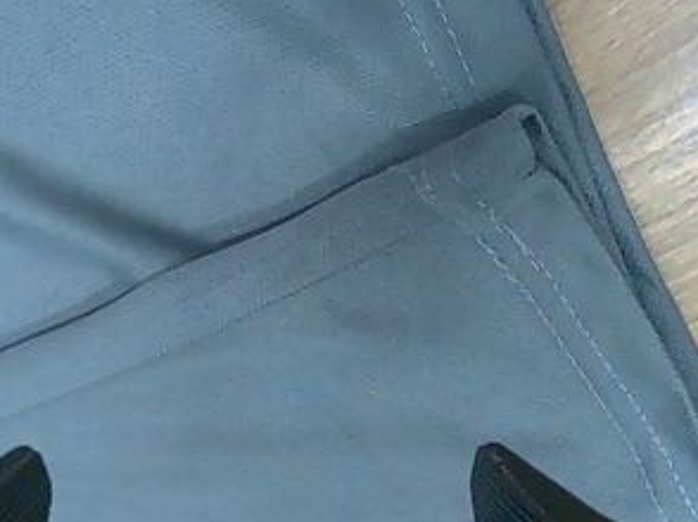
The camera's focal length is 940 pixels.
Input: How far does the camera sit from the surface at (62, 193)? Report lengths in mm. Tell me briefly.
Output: Depth: 221 millimeters.
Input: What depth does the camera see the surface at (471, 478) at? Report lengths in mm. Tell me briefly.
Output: Depth: 232 millimeters.
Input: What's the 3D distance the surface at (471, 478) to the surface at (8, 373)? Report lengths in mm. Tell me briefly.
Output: Somewhere around 124 millimeters.
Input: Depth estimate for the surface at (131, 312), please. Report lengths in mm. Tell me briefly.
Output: Close to 227 millimeters.
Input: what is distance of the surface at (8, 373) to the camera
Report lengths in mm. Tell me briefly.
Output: About 242 millimeters from the camera.
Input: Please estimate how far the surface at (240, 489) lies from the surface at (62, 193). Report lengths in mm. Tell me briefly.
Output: About 91 millimeters apart.
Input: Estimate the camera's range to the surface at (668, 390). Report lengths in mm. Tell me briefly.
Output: Approximately 212 millimeters.
